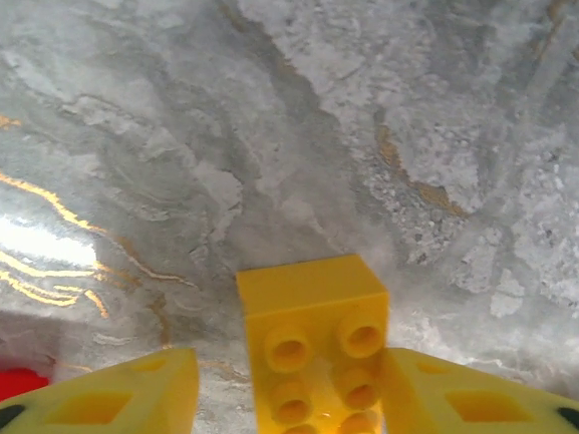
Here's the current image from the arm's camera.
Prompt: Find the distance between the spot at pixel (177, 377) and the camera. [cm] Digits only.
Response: 7.7

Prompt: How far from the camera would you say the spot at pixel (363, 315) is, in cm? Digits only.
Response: 8.5

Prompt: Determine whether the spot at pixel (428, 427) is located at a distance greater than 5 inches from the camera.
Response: no

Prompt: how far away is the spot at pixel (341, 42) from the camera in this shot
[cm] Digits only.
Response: 8.2

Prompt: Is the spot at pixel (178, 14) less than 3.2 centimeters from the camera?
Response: no

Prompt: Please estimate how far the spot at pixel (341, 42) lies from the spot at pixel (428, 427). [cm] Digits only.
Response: 7.4

